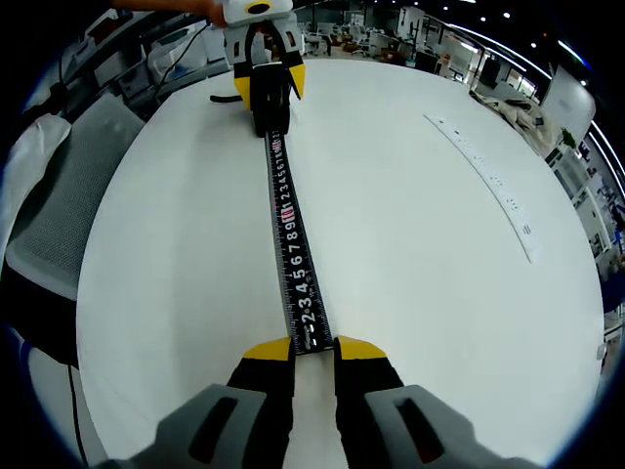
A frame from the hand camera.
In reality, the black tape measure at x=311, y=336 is 0.9 inches wide.
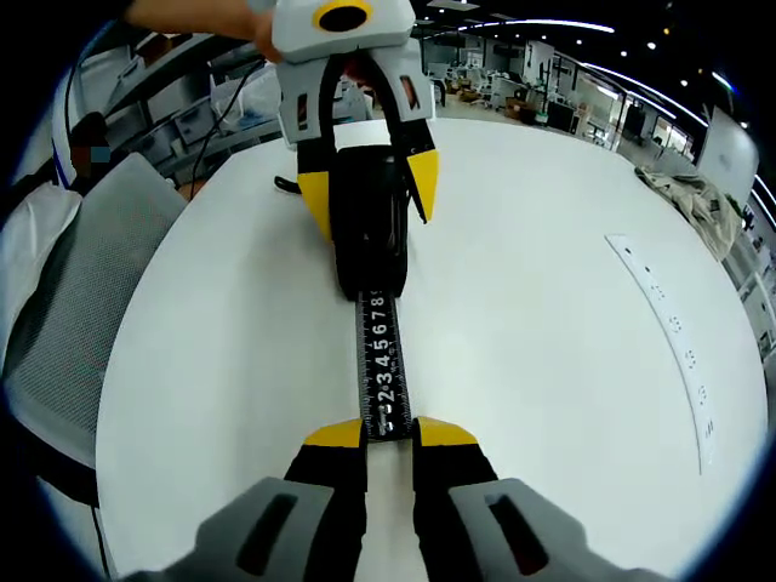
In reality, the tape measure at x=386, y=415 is 0.9 inches wide.
